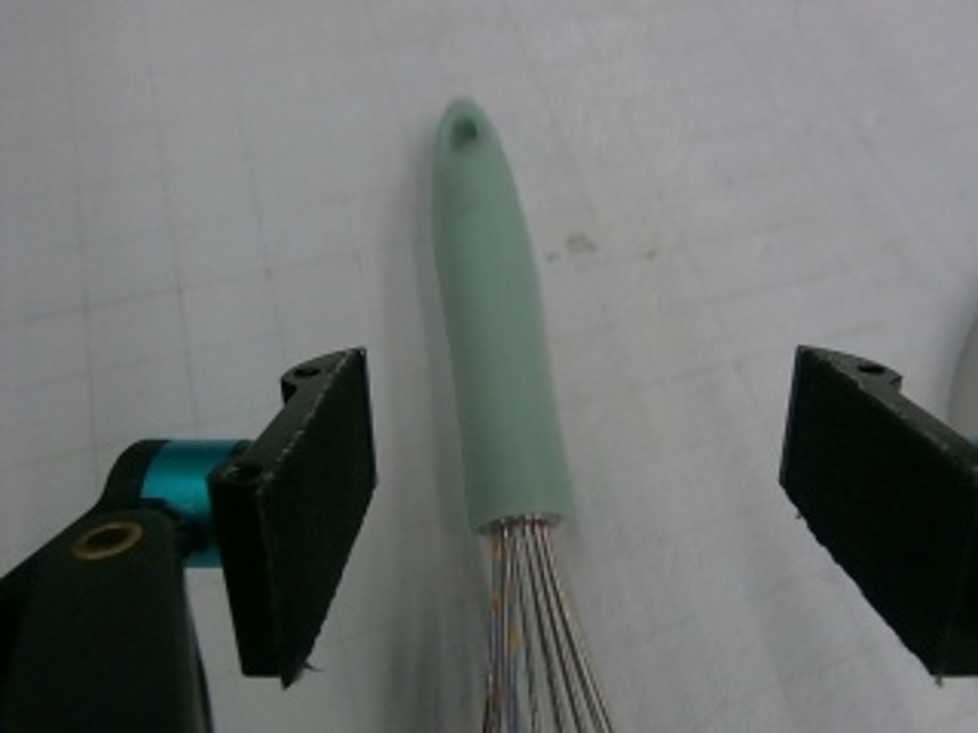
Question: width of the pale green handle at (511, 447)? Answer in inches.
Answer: ~0.9 in.

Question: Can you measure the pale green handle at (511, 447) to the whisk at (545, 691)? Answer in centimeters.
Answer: ~5.3 cm.

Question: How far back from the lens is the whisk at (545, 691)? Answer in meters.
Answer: ~0.143 m.

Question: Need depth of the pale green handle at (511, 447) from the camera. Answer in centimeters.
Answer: ~14.5 cm.

